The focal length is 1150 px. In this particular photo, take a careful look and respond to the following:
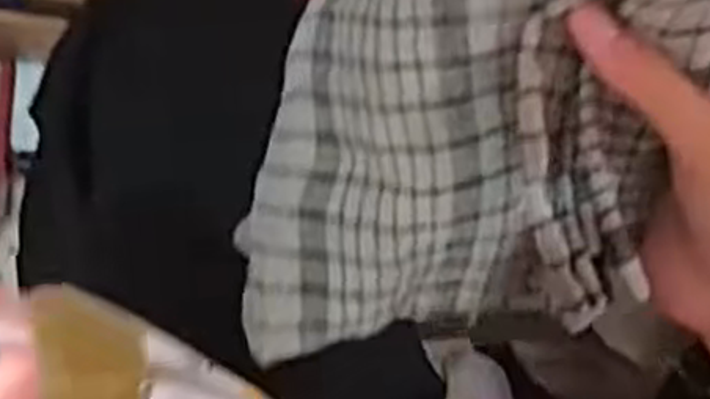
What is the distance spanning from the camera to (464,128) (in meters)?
0.34

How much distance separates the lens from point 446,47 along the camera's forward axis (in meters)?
0.33

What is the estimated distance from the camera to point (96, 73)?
21.56 inches

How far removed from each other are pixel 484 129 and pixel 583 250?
47 millimetres

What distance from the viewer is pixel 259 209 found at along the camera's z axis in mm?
374

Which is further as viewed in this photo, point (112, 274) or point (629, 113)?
point (112, 274)

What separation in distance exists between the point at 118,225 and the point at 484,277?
0.714 ft

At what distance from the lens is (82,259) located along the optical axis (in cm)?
54.6

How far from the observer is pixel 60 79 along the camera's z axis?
0.56 m

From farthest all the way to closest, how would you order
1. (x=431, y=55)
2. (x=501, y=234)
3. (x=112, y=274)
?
(x=112, y=274) → (x=501, y=234) → (x=431, y=55)

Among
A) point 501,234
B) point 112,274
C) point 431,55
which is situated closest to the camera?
point 431,55

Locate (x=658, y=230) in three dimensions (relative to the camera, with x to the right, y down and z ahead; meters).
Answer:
(0.102, 0.010, 0.385)

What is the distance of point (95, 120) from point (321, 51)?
0.22m

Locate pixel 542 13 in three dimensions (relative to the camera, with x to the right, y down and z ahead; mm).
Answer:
(54, -54, 331)

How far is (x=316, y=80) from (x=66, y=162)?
9.08 inches

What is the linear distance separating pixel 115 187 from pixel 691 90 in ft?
0.98

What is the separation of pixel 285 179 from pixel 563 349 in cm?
44.8

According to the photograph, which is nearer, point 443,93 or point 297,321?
point 443,93

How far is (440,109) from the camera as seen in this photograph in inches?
13.43

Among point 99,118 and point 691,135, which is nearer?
point 691,135

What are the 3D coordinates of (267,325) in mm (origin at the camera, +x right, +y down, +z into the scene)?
(-28, 41, 378)

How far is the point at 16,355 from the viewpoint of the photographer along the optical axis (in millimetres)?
267

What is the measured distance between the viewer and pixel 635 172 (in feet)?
1.20
